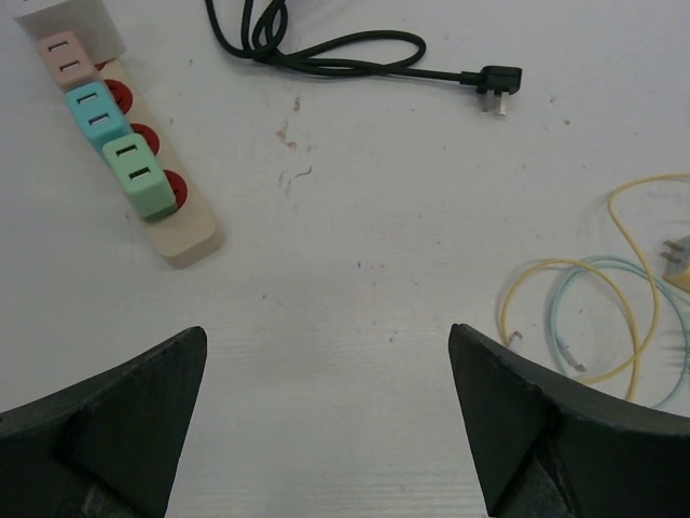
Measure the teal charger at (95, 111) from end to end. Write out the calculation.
True span ≈ 4.0 cm
Opposite edges: (80, 87), (113, 139)
Span in pixels = √((113 − 80)² + (139 − 87)²) = 62 px
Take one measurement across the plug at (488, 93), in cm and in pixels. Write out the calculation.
True span ≈ 3.9 cm
Opposite edges: (486, 110), (492, 65)
Span in pixels = √((492 − 486)² + (110 − 65)²) = 45 px
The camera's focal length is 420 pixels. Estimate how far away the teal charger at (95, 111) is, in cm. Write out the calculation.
Distance = focal length × true span ÷ span in pixels = 420 × 4.0 ÷ 62 = 27.1 cm
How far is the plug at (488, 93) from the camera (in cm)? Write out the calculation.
Distance = focal length × true span ÷ span in pixels = 420 × 3.9 ÷ 45 = 36.4 cm
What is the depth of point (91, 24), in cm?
29.0
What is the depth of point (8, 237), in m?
0.308
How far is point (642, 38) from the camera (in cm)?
43.8
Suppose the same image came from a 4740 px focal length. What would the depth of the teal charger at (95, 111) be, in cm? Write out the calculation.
Distance = focal length × true span ÷ span in pixels = 4740 × 4.0 ÷ 62 = 305.8 cm
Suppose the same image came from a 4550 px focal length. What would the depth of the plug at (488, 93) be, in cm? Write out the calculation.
Distance = focal length × true span ÷ span in pixels = 4550 × 3.9 ÷ 45 = 394.3 cm
